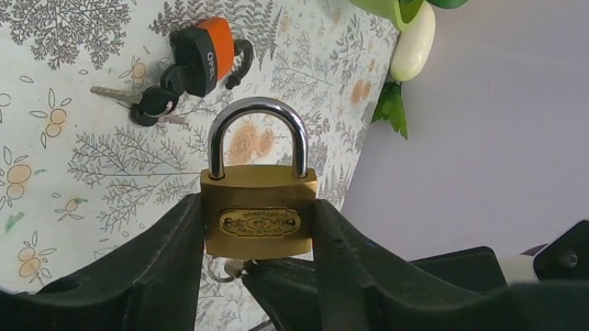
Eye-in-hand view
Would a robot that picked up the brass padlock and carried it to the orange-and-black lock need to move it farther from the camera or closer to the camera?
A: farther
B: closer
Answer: A: farther
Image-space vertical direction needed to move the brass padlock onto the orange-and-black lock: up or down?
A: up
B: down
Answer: A: up
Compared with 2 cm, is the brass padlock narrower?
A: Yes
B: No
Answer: B: No
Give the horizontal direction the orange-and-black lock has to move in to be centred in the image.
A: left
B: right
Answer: B: right
